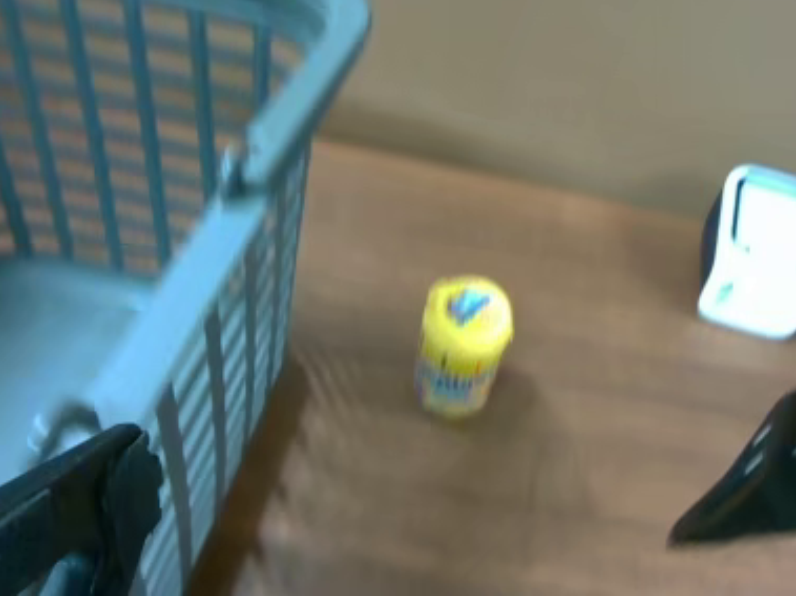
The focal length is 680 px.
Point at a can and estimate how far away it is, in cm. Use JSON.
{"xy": [467, 311], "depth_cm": 43.0}
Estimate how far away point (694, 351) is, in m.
0.562
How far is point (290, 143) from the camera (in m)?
0.228
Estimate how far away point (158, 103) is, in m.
0.380
